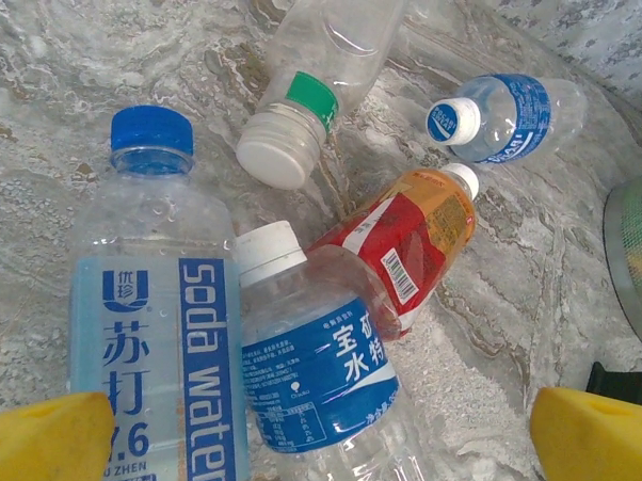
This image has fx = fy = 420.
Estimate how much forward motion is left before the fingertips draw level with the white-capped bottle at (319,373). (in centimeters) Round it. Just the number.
5
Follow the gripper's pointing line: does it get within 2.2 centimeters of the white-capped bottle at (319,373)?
Nope.
